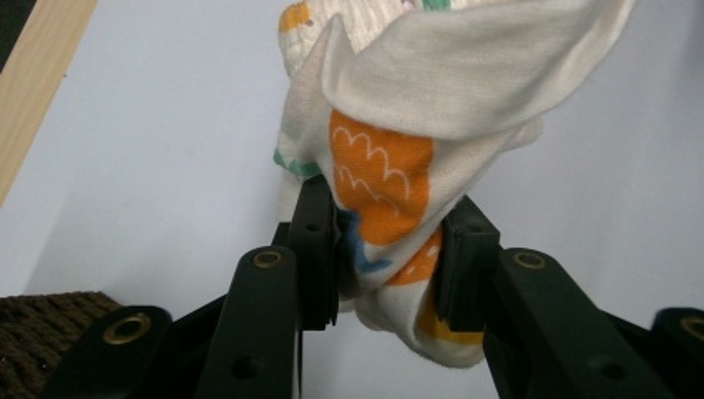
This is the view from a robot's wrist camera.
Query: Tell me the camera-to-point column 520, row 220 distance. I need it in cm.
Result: Approximately 22 cm.
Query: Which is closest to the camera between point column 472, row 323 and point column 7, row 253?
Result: Point column 472, row 323.
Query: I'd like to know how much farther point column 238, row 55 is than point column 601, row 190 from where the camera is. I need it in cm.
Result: Approximately 6 cm.
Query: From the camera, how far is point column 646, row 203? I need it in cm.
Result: Approximately 21 cm.
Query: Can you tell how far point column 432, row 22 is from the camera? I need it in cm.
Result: Approximately 6 cm.
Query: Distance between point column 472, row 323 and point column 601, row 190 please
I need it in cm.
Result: Approximately 19 cm.
